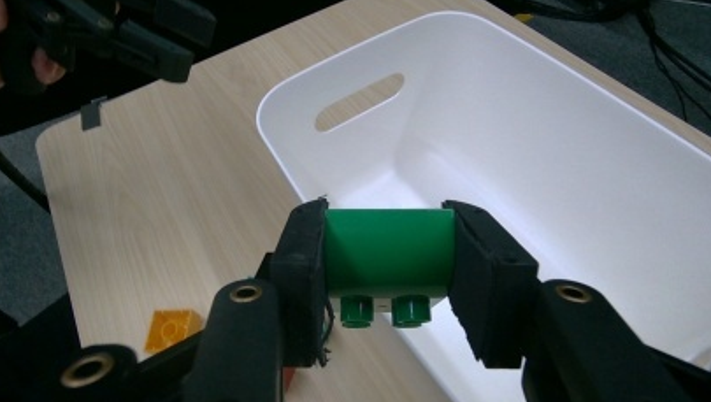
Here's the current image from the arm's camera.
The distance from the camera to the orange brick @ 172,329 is 30 centimetres.
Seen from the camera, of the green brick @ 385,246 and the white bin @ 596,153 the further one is the white bin.
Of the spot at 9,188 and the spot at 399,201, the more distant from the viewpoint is the spot at 9,188.
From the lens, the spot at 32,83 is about 26 centimetres away.
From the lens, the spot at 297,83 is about 25 centimetres away.
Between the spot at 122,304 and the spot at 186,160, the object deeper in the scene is the spot at 186,160.
